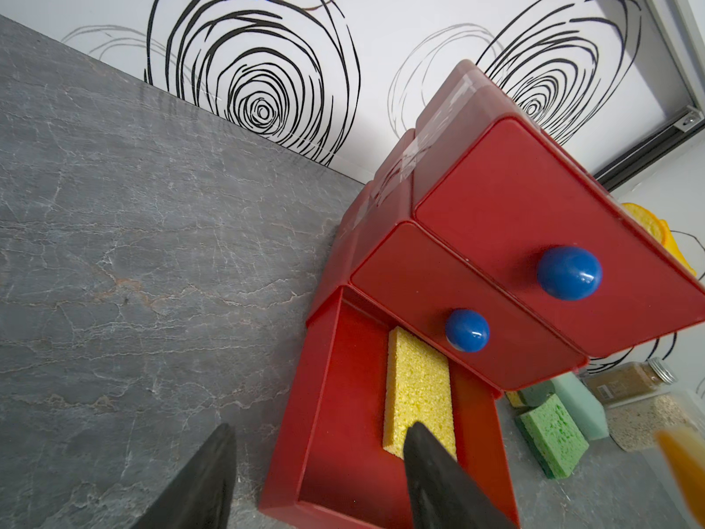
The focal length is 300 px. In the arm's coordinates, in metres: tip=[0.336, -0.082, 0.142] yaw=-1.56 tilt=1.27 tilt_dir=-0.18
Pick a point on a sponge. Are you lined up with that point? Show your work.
Sponge: at (417, 370)
Going straight down, the gripper lands at: (199, 494)
Offset right in the image ≈ 0.191 m
Offset up in the image ≈ 0.110 m
Image right, in the arm's axes = (cos(yaw), sin(yaw)) = (cos(-1.56), sin(-1.56)) = (0.011, -1.000)
Image up, in the arm's axes = (-sin(yaw), cos(yaw)) = (1.000, 0.011)
Move = offset right × image right + offset up × image up = 0.191 × (0.011, -1.000) + 0.110 × (1.000, 0.011) = (0.112, -0.190) m
New position = tip + move = (0.336, -0.082) + (0.112, -0.190) = (0.448, -0.272) m
Distance to move = √(0.112² + (-0.190)²) = 0.221 m
Lined up (within 0.02 m)? 0.221 ≥ 0.02, so no
